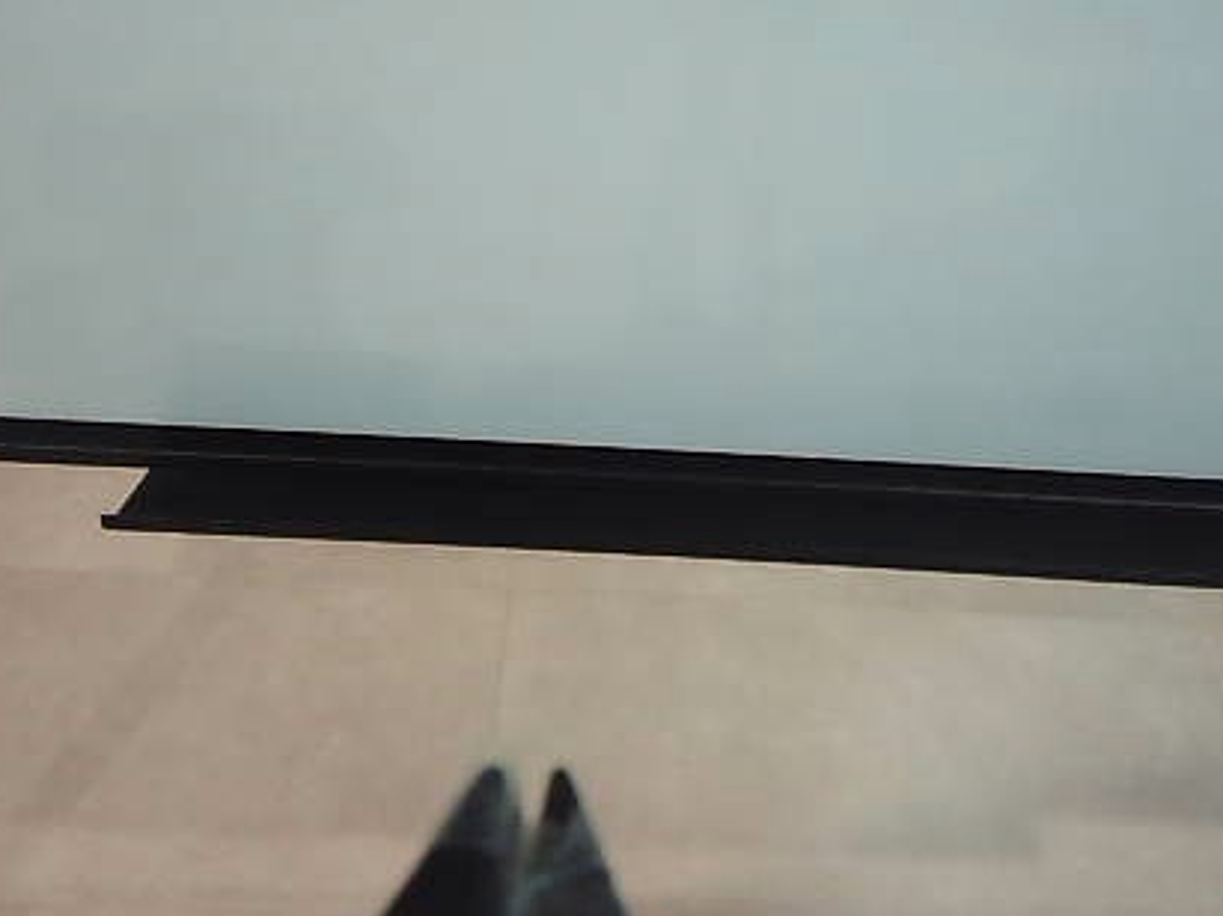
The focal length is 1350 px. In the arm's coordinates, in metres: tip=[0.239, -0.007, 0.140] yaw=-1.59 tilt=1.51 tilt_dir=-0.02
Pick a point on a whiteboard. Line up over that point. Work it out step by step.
Whiteboard: at (626, 10)
Where the gripper would land: below the image
Error right in the image ≈ -0.002 m
Error up in the image ≈ 0.404 m
Image right, in the arm's axes = (cos(yaw), sin(yaw)) = (cos(-1.59), sin(-1.59)) = (-0.019, -1.000)
Image up, in the arm's axes = (-sin(yaw), cos(yaw)) = (1.000, -0.019)
Move = error right × image right + error up × image up = -0.002 × (-0.019, -1.000) + 0.404 × (1.000, -0.019) = (0.404, -0.006) m
Target = tip + move = (0.239, -0.007) + (0.404, -0.006) = (0.643, -0.013) m
Distance to move = √(0.404² + (-0.006)²) = 0.404 m
Lined up to begin with (within 0.02 m)? 0.404 ≥ 0.02, so no
